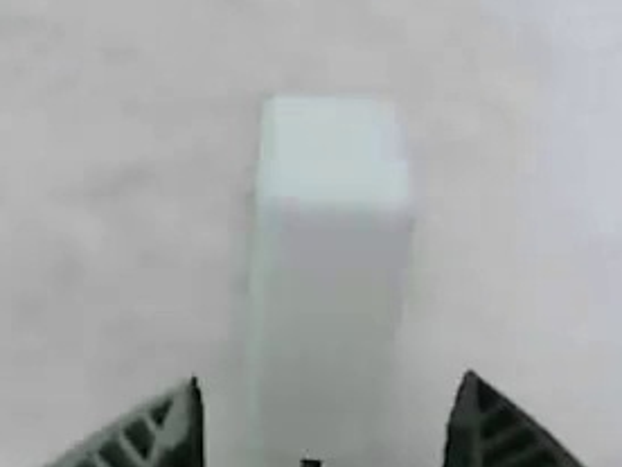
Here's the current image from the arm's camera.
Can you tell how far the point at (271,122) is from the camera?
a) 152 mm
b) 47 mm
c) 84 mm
a
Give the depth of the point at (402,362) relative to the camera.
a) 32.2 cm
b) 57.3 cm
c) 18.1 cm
c
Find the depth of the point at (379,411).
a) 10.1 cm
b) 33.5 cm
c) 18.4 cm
c
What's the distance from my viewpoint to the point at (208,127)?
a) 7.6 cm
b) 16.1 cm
b
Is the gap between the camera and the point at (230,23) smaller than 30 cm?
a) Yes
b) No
a
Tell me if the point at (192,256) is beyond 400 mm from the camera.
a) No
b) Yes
a
